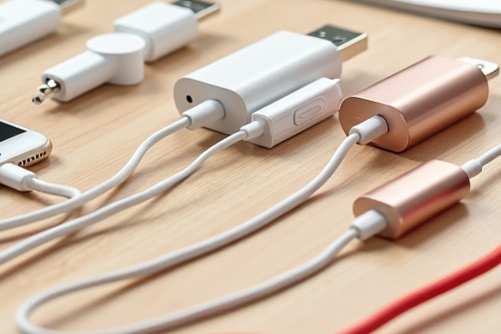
The object referred to as the small white adapter @ (x=272, y=80) is roughly 92 mm long.
From the camera's viewpoint, the closer of the white charging cable @ (x=286, y=278) and the small white adapter @ (x=272, y=80) is the white charging cable.
A grasp on the small white adapter @ (x=272, y=80) requires a jaw opening of about 46 mm.
